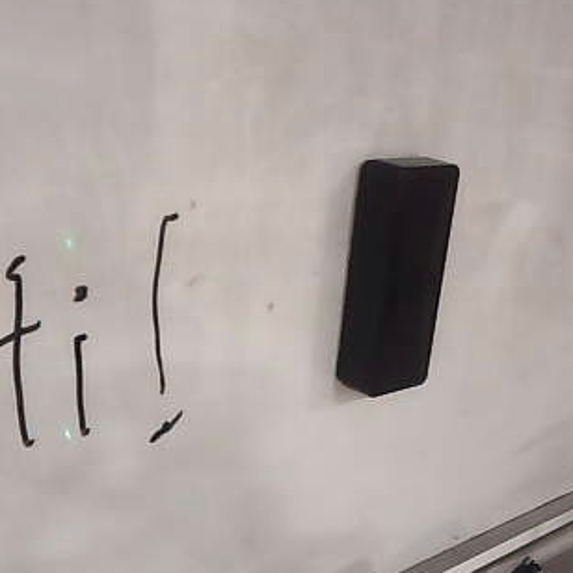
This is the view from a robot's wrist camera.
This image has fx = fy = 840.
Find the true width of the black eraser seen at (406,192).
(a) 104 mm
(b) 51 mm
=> b
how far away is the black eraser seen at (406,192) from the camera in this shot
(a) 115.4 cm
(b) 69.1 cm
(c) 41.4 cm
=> c
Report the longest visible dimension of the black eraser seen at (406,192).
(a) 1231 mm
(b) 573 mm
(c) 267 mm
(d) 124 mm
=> d
